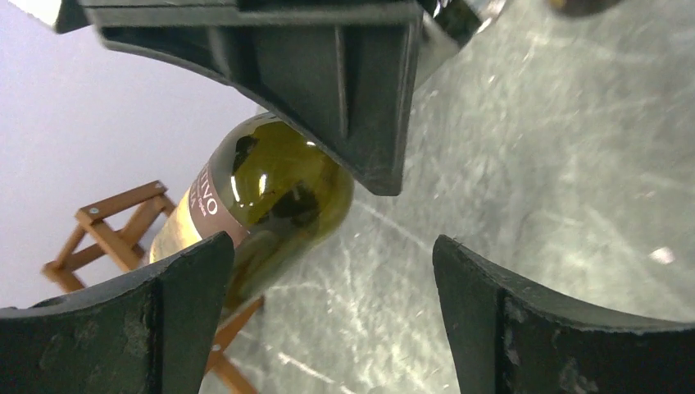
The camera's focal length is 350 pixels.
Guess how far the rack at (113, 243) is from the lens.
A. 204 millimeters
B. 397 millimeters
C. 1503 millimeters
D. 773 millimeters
B
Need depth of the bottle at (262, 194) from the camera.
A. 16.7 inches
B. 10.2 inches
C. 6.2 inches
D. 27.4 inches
C
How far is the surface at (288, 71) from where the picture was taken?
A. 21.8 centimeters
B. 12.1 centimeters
B
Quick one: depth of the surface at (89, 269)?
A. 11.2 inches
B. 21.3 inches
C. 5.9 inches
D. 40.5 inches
B
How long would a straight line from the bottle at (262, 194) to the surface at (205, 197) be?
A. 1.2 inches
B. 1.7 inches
A
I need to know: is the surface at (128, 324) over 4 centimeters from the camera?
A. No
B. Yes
B
